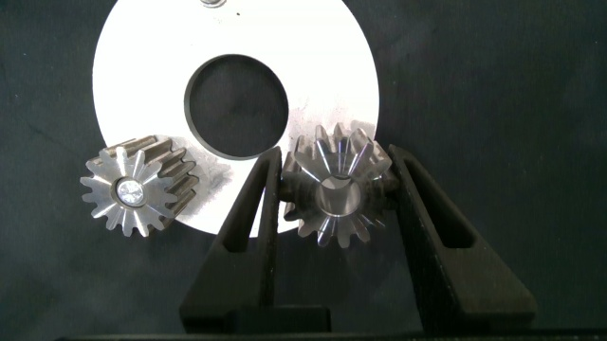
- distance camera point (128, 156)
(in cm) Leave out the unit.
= 12.8
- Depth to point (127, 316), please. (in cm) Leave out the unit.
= 19.3
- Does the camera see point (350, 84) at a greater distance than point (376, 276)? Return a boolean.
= false
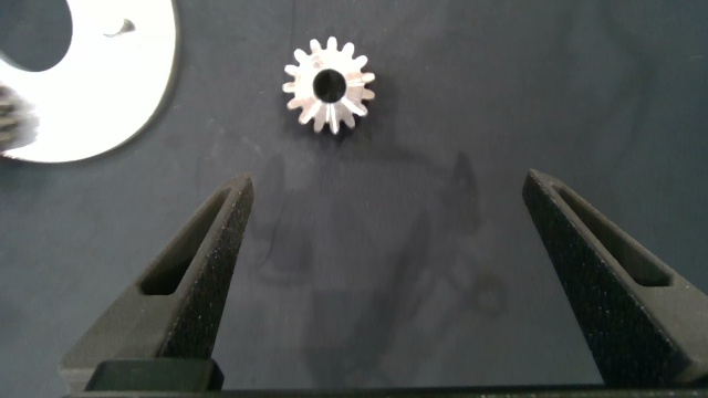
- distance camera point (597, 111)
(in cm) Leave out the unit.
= 19.5
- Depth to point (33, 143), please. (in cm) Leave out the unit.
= 18.4
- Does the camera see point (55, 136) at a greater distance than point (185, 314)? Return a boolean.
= true
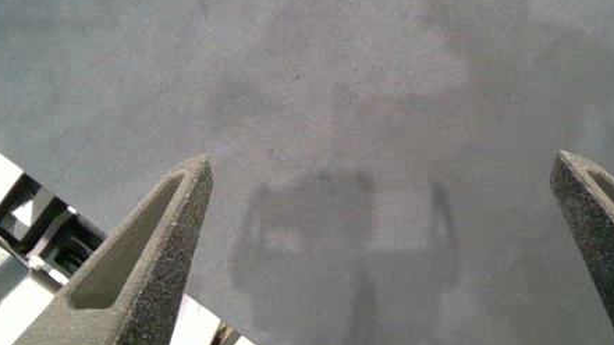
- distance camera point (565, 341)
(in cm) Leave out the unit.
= 25.1
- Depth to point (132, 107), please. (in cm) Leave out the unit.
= 26.7
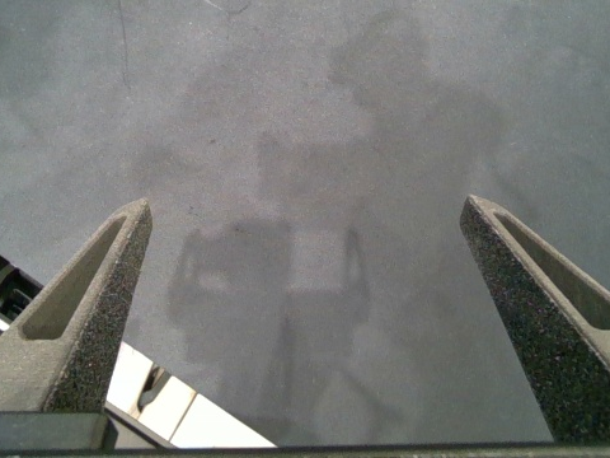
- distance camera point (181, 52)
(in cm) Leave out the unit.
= 25.6
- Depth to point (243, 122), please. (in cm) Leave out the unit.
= 26.2
